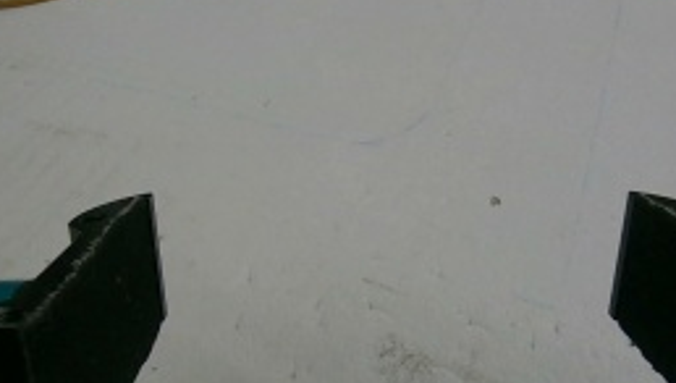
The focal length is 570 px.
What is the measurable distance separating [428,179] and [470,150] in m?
0.026

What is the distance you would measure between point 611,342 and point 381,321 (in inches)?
2.93

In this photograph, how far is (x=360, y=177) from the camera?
0.241m

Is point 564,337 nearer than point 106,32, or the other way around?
point 564,337

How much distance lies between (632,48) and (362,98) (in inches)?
5.53

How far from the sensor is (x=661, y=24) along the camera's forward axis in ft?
0.992

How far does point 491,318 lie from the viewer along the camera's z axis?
0.193 metres

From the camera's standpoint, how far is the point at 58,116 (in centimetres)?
28.2

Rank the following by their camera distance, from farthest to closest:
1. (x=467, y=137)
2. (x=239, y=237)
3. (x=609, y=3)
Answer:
(x=609, y=3) > (x=467, y=137) > (x=239, y=237)

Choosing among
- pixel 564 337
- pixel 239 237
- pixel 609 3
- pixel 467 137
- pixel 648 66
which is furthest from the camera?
pixel 609 3

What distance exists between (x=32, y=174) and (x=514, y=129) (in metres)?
0.218

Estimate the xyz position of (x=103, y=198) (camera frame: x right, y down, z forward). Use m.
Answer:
(-0.101, 0.003, 0.242)

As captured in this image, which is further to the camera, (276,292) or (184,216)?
(184,216)

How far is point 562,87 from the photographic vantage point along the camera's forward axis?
273 millimetres

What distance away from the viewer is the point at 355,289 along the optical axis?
0.204 m

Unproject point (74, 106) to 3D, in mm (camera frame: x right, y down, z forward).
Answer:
(-134, -43, 287)

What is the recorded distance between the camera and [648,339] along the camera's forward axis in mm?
93

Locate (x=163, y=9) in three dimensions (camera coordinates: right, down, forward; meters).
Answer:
(-0.107, -0.112, 0.346)

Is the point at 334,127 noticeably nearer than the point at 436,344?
No

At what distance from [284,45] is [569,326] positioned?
0.203m

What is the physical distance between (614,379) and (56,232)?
0.696 ft

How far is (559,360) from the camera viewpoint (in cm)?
18.1

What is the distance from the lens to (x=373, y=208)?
229 millimetres
